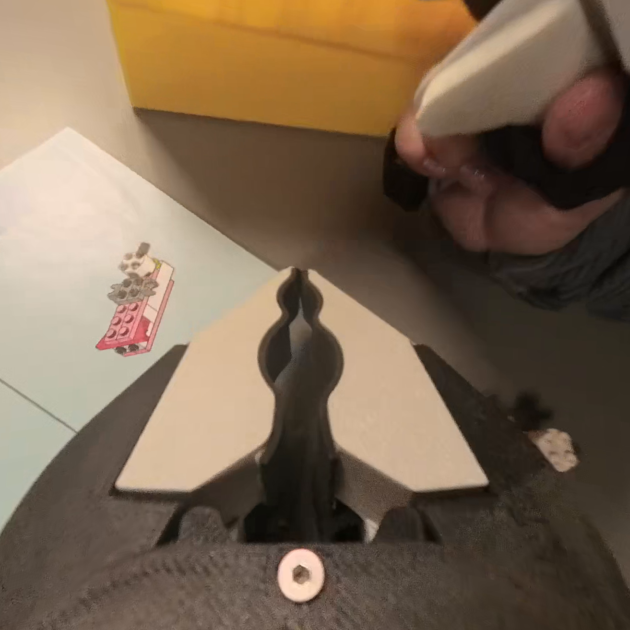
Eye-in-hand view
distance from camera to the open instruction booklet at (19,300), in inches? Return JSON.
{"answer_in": 5.4}
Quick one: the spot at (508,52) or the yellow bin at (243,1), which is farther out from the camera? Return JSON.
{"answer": "yellow bin at (243,1)"}
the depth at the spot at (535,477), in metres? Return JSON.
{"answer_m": 0.068}
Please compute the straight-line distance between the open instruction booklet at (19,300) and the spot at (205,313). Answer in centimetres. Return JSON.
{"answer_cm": 6.5}
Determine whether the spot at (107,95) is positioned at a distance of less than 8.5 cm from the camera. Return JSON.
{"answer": false}
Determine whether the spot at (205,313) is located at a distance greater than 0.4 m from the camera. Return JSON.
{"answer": false}
